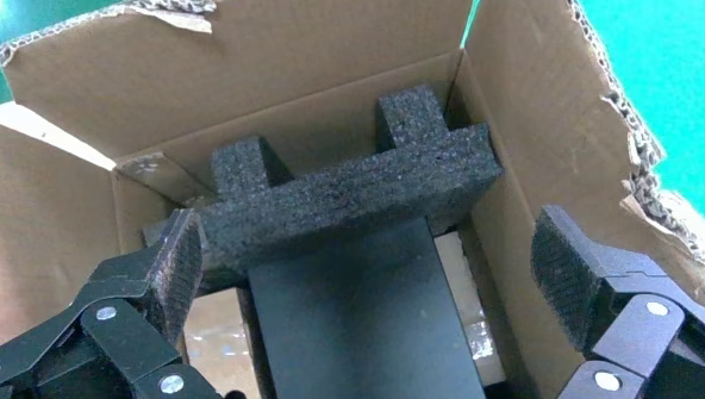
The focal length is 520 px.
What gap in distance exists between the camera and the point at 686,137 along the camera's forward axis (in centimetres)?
37.4

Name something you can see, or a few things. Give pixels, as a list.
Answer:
- taped box (217,343)
- dark flat panel (363,345)
- foam block (351,192)

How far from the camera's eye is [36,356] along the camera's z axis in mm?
94

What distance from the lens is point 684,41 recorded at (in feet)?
1.269

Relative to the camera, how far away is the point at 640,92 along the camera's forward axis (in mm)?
382

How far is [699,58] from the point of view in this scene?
384 millimetres

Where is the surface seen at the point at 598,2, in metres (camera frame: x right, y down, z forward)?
(0.185, -0.148, 0.395)

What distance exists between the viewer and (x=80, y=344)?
0.102 metres

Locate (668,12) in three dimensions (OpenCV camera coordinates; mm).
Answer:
(235, -139, 391)

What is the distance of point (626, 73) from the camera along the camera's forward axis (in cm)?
38.5

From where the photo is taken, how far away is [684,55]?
385 millimetres
